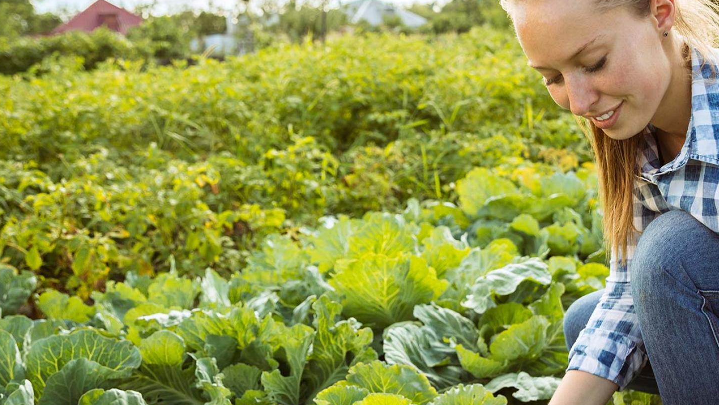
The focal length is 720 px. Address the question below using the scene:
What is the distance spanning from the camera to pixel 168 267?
311cm

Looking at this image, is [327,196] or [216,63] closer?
[327,196]

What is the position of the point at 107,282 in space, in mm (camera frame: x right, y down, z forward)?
(-861, 273, 2470)

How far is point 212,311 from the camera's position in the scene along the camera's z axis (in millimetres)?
1814

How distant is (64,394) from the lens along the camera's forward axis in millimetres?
1526

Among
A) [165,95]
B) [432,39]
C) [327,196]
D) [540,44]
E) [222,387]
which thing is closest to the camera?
[540,44]

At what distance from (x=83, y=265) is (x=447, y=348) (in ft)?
5.11

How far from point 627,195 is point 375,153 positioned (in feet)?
8.26

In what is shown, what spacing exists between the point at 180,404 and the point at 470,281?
2.85 ft

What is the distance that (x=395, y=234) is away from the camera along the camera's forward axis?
229 centimetres

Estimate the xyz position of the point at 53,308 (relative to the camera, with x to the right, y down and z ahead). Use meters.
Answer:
(-0.92, 0.32, 2.18)

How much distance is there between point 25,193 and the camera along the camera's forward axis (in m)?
3.72

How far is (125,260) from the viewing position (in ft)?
9.43

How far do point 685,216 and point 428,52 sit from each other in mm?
4551

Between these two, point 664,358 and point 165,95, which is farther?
point 165,95

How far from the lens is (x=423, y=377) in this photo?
1.50m

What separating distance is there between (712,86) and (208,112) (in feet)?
11.4

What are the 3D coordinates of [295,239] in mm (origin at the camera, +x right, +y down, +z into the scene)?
(-288, 169, 3225)

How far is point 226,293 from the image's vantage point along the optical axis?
2.15 meters

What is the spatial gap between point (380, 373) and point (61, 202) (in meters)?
2.06

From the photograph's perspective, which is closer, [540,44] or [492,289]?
[540,44]

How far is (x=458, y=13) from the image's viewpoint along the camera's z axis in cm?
1483

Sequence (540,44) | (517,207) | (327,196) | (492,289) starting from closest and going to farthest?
1. (540,44)
2. (492,289)
3. (517,207)
4. (327,196)
